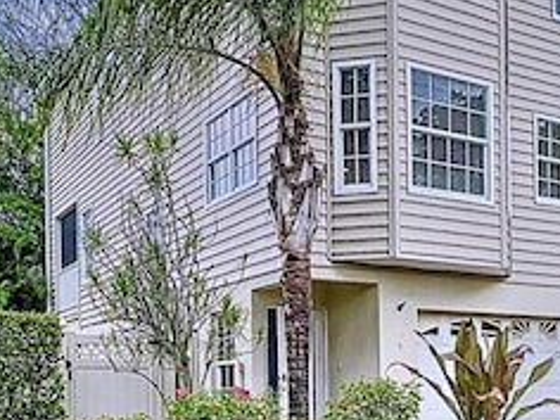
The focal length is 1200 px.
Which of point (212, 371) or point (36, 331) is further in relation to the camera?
point (212, 371)

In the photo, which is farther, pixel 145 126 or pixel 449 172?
pixel 145 126

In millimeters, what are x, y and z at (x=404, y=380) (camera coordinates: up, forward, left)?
(-2023, 14398, -1489)

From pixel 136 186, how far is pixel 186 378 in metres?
5.78

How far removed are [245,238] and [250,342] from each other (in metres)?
1.30

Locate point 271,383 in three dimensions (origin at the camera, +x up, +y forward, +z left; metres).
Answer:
(-2.20, 15.68, 0.09)

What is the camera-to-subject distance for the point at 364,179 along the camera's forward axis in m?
13.9

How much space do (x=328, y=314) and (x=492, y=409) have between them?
14.9 ft

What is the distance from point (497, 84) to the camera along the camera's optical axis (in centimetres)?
1501

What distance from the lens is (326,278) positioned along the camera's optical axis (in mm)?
13872

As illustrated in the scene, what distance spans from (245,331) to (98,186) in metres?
7.49

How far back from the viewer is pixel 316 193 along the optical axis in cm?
1110

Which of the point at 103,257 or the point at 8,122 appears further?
the point at 103,257

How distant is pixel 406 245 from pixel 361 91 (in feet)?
6.16

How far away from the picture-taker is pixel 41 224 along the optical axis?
30.3 meters

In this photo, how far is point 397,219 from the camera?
45.1 ft

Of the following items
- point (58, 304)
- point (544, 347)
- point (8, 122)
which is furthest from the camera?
point (58, 304)

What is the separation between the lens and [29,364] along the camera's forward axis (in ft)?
45.7

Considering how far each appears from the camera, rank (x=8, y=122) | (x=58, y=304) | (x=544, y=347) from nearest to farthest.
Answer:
(x=8, y=122) → (x=544, y=347) → (x=58, y=304)

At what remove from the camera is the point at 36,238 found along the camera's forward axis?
98.4ft

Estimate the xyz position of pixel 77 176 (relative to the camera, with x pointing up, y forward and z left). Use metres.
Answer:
(0.67, 23.82, 3.90)

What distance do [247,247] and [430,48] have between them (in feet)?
11.0

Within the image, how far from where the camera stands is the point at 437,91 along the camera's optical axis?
1439 centimetres
